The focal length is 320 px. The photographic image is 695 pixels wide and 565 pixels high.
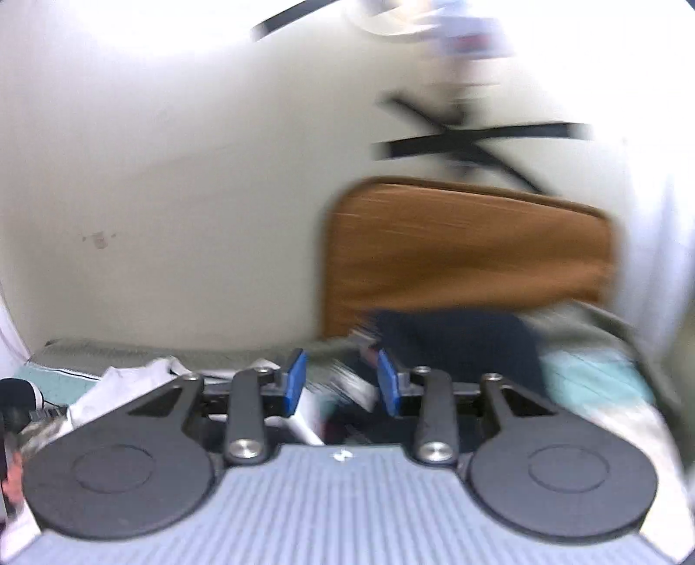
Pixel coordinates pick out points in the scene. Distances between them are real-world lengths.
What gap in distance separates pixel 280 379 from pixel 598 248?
1.044 ft

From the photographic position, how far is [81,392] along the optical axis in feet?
1.07

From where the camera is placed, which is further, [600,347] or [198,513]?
[600,347]

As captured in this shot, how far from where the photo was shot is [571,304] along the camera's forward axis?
26.8 centimetres

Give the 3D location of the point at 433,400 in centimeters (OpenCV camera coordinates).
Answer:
(2.2, 2.9, 7.9)

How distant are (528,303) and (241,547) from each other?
311 mm

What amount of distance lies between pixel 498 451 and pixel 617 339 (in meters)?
0.30

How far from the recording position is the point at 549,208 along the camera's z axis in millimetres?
249

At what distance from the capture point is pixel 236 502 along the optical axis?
0.04 meters

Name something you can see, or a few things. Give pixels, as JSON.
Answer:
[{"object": "brown headboard", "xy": [469, 247]}, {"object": "dark navy garment", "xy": [460, 343]}]

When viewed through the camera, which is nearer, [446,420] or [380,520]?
[380,520]

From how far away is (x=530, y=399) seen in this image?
0.244 feet

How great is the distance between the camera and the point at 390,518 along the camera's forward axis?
41 millimetres

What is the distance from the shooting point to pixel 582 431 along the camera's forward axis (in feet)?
0.18

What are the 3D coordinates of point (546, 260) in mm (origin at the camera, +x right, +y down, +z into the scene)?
(187, -28, 264)

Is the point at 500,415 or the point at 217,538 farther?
the point at 500,415

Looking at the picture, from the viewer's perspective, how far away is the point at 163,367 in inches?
13.88

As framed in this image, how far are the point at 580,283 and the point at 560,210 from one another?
0.08 meters
